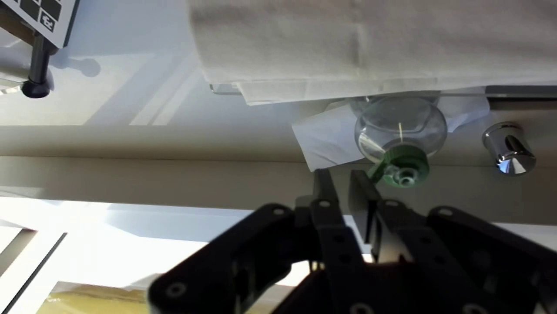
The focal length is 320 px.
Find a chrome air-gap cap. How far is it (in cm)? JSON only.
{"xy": [509, 148], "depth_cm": 39.2}
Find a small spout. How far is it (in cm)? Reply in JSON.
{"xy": [407, 179], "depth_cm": 20.6}
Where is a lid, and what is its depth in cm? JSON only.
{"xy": [377, 172], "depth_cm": 21.8}
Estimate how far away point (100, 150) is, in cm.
58.8
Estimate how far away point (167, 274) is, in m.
0.089
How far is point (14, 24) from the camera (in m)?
0.394
